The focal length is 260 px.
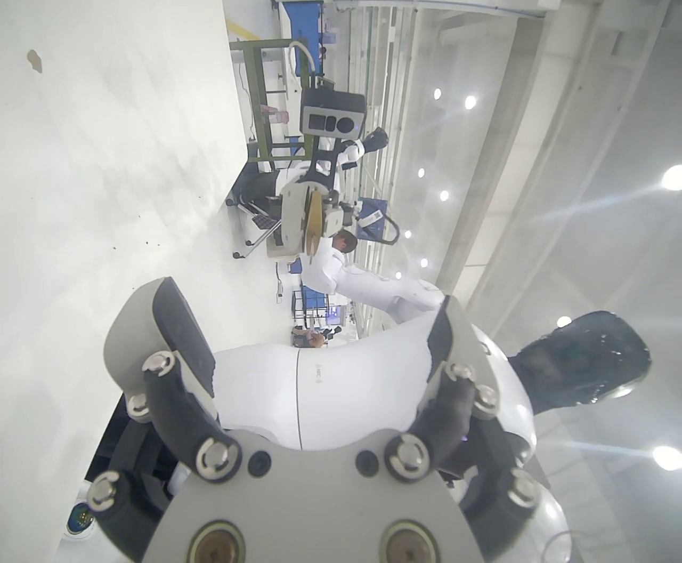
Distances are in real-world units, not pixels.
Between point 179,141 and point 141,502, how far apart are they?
0.414 meters

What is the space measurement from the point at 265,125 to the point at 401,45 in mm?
4187

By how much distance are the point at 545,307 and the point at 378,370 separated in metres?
4.284

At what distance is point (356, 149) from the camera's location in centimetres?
231.6

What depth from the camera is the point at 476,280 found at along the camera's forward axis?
181.36 inches

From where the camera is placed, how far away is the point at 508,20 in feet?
9.435

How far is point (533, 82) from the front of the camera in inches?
104.74

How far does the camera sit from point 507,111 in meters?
3.242

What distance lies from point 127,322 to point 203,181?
1.343 feet

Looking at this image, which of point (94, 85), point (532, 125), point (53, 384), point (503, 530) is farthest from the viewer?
point (532, 125)

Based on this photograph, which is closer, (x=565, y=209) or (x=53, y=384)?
(x=53, y=384)

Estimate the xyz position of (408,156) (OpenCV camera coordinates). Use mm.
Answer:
(1705, -2531, 4971)

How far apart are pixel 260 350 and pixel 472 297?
5175 millimetres

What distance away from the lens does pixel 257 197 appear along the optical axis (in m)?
2.305

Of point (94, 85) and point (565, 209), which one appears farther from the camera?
point (565, 209)

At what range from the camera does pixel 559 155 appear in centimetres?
289.5

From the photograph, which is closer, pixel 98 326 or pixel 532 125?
pixel 98 326

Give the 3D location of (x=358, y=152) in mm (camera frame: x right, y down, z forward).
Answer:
(333, -1217, 2333)

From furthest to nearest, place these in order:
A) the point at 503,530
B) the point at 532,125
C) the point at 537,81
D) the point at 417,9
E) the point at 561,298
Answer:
1. the point at 417,9
2. the point at 561,298
3. the point at 532,125
4. the point at 537,81
5. the point at 503,530

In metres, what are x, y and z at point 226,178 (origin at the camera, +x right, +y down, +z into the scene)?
(-0.201, -0.221, 0.528)

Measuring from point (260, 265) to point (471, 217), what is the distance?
3.478m

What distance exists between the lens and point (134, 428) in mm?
73

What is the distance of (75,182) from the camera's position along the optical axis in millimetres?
183
